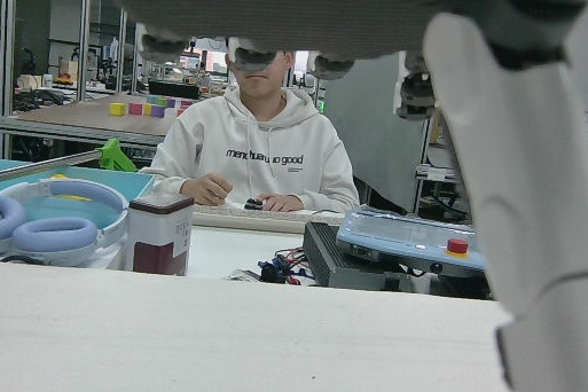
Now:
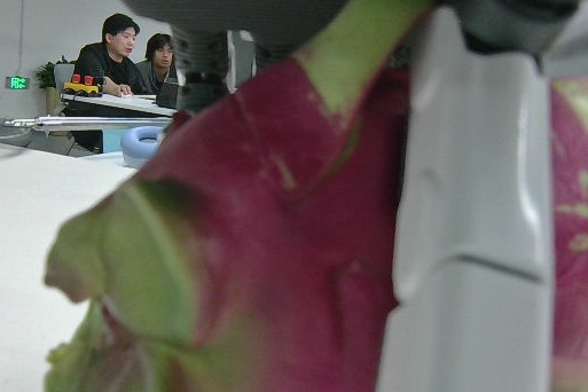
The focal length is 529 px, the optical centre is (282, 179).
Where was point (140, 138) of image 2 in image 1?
out of view
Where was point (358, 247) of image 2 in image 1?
out of view
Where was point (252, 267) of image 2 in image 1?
out of view
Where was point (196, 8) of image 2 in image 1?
on the gripper
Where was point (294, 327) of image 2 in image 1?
out of view
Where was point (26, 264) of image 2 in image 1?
out of view
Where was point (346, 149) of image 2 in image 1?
out of view
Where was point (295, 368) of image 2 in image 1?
out of view
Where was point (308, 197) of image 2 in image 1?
out of view
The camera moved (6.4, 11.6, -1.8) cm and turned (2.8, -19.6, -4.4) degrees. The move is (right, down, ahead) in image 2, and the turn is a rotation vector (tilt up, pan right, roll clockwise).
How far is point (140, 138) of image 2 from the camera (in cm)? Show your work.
In image 1: out of view, so can't triangulate
Estimated depth ~ 77.3 cm
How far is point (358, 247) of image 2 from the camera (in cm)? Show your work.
In image 1: out of view, so can't triangulate
Estimated depth ~ 8.1 cm
